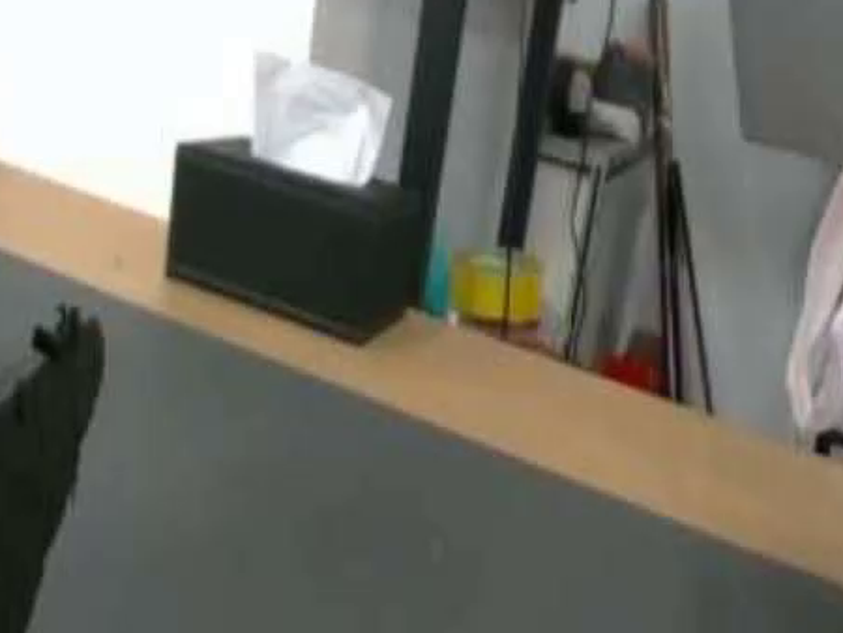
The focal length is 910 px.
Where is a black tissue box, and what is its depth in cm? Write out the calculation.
Position in the image: (311, 251)
Opposite edges: (173, 201), (418, 277)
Size in the image = √((418 - 173)² + (277 - 201)²) = 257 px
True size ≈ 23.5 cm
Distance = focal length · true size / size in the image = 910 · 23.5 / 257 = 83.2 cm
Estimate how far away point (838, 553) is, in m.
0.62
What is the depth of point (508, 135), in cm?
165.8
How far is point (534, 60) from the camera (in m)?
1.57
